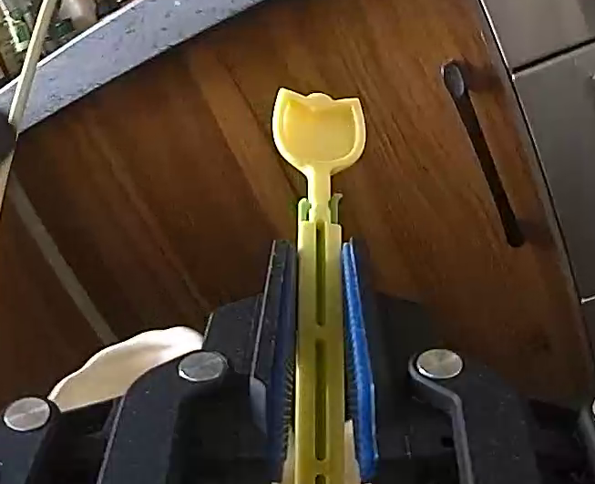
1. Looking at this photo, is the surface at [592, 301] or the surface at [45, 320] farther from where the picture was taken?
The surface at [45, 320]
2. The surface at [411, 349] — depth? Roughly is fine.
Roughly 9 cm
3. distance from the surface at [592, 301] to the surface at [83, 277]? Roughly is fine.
Roughly 50 cm
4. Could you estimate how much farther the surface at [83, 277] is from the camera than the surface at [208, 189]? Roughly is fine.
Roughly 11 cm
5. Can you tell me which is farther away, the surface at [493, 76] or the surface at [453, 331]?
The surface at [453, 331]
